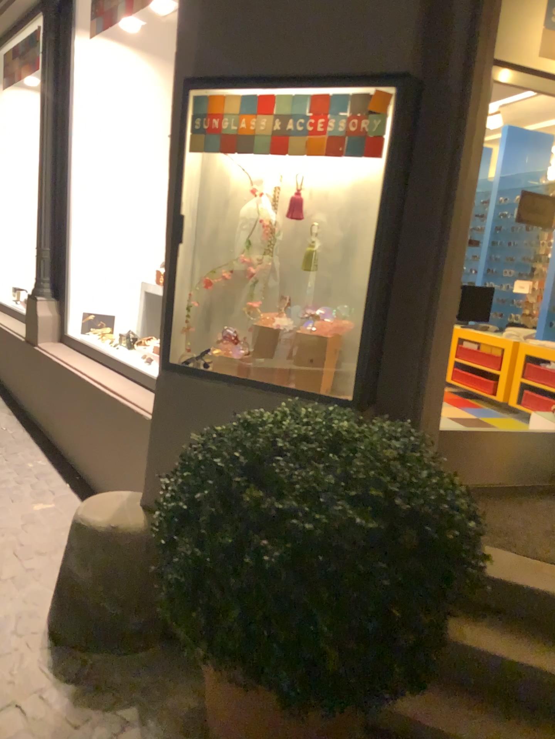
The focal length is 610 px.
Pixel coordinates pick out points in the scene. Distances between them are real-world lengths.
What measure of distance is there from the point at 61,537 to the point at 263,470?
5.50ft

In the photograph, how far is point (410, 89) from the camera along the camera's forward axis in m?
1.78

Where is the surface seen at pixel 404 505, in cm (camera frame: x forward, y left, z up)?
(130, -27, -31)

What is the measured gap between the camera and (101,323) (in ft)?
13.6

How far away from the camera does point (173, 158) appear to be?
206 cm

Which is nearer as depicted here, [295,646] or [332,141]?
[295,646]

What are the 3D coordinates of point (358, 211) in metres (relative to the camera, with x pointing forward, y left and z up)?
(1.92, -0.26, 0.48)

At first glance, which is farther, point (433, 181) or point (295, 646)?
point (433, 181)

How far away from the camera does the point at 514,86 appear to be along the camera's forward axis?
288 centimetres

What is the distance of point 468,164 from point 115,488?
6.90 feet

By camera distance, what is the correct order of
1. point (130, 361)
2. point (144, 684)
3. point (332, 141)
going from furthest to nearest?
point (130, 361) > point (144, 684) > point (332, 141)

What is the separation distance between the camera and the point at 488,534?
105 inches

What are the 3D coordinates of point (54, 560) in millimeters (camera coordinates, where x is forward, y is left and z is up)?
(2477, 902, -809)

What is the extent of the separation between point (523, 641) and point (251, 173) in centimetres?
185

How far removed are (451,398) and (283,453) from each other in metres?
2.29

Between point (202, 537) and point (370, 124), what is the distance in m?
1.22

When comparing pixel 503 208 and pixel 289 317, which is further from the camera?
pixel 503 208

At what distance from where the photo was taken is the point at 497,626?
7.03 ft

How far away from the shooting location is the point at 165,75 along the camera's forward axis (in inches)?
160

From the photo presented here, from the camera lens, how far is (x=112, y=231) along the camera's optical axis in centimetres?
407

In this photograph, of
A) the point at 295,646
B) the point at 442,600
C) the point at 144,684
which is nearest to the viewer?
the point at 295,646

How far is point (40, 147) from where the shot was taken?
3.96 meters

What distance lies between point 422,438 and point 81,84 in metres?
3.11
